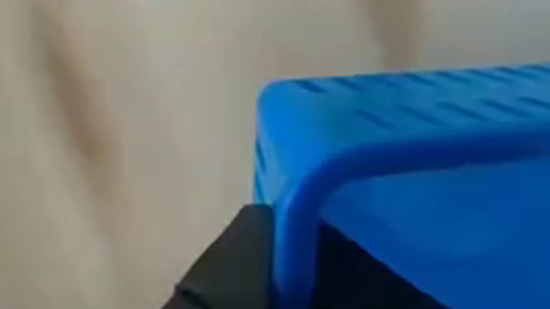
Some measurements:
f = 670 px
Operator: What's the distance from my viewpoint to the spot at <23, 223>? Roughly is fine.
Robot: 0.23 meters.
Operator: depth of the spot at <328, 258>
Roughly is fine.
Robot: 0.08 meters.
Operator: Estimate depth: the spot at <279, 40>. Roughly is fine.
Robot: 0.21 meters.
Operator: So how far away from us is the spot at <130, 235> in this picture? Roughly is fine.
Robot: 0.23 meters.
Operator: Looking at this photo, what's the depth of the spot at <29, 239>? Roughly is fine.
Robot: 0.24 meters.
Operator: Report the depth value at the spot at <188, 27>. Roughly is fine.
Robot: 0.21 meters.
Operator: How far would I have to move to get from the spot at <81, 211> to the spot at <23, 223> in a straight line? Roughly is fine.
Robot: 0.02 meters.
